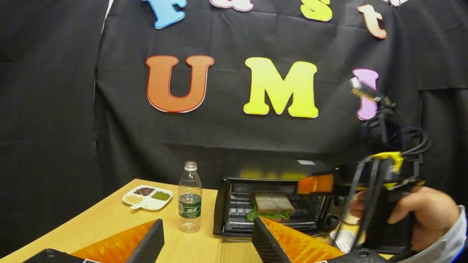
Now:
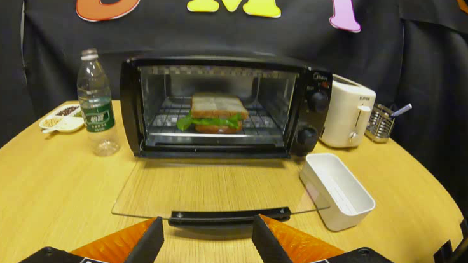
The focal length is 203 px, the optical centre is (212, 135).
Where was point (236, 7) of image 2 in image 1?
[283, 109]
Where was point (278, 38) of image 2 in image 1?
[316, 138]
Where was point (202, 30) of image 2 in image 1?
[255, 131]
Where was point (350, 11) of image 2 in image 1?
[375, 99]
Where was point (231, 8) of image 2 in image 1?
[278, 111]
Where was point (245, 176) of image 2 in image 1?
hidden
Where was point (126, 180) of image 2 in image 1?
[211, 251]
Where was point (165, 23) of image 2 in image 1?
[224, 122]
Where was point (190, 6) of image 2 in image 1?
[246, 108]
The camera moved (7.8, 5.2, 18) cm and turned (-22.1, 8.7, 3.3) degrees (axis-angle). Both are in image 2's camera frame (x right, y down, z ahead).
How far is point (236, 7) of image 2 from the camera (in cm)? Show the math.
In image 1: (283, 109)
Lens distortion: too large to triangulate
Depth by eye ~ 55.6 cm
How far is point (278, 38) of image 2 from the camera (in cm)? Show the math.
In image 1: (316, 138)
Lens distortion: too large to triangulate
Depth by eye ~ 60.3 cm
